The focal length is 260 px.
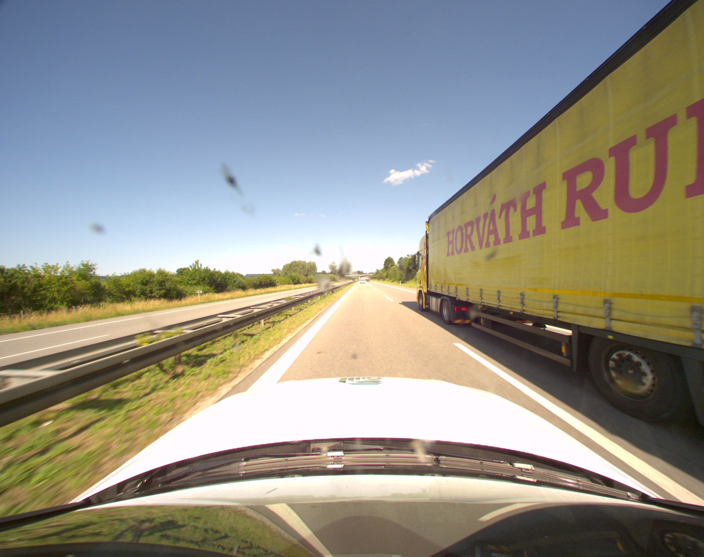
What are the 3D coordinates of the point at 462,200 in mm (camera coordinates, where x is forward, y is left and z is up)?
(7286, -2919, 2093)

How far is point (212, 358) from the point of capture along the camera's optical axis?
16.1 feet

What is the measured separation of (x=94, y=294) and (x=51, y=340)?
23.6m

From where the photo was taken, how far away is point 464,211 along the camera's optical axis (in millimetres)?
7185

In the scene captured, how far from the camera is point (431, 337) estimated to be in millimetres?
6629

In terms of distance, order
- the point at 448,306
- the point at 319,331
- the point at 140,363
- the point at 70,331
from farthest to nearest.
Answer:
1. the point at 70,331
2. the point at 448,306
3. the point at 319,331
4. the point at 140,363

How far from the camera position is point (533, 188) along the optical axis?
14.2 feet

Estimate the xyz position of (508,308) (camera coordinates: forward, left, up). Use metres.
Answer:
(4.95, -2.86, -0.58)

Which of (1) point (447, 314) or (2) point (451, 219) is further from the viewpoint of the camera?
(1) point (447, 314)

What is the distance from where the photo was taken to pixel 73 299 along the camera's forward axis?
22.9m

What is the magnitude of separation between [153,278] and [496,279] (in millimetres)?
35782

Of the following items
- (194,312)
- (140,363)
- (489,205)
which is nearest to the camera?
(140,363)

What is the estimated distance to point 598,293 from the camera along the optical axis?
3.13 meters

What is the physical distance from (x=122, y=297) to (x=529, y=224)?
3728 cm

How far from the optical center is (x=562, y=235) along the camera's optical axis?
3.70 meters

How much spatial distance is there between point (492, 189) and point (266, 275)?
6669 cm

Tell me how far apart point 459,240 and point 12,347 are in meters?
13.2

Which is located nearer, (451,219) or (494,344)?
(494,344)

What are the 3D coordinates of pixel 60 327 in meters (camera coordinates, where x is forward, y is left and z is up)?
(12.13, 13.63, -2.31)

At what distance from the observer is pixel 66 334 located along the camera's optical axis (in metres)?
9.68

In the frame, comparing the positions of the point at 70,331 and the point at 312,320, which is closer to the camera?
the point at 312,320

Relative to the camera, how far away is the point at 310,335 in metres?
7.19

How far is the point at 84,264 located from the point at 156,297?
22.5 feet
